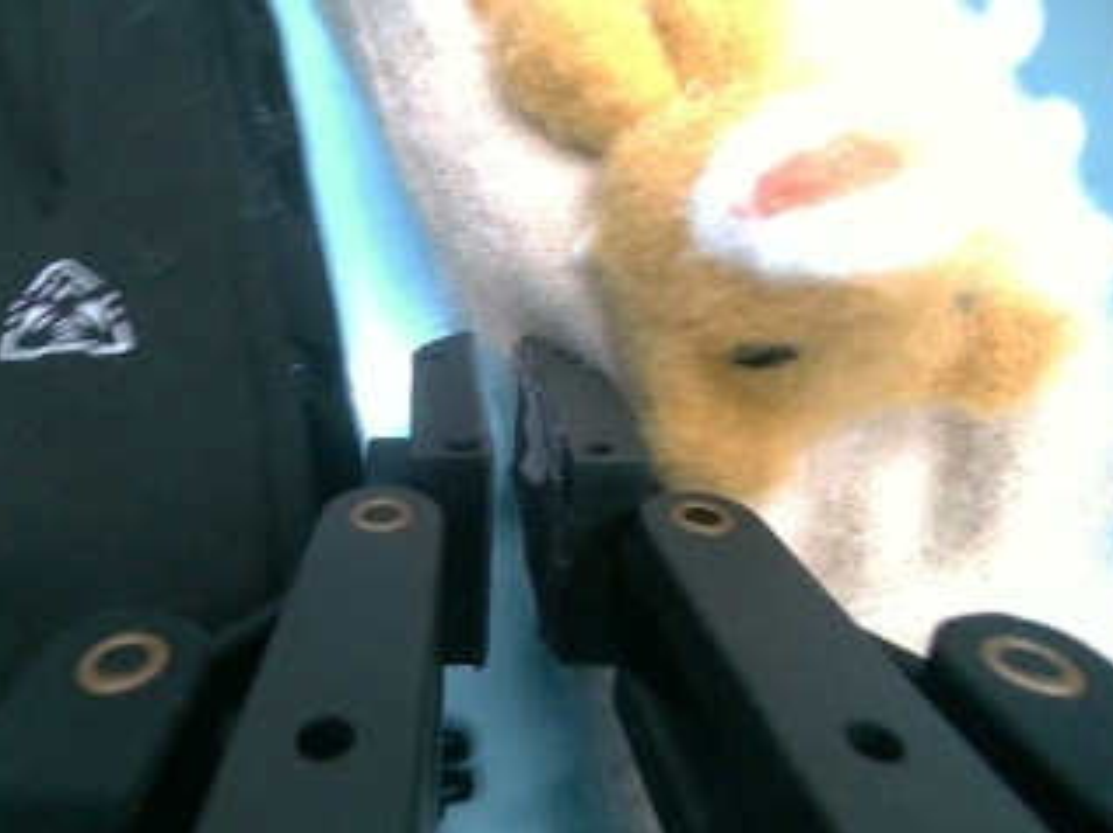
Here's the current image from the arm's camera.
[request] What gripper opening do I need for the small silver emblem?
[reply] 1.3 centimetres.
